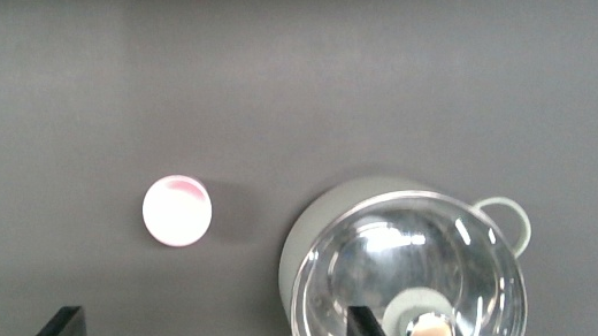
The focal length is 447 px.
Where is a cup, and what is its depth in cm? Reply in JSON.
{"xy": [177, 211], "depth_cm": 52.6}
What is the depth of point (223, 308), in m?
0.58
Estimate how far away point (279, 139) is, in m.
0.57
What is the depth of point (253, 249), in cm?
57.7
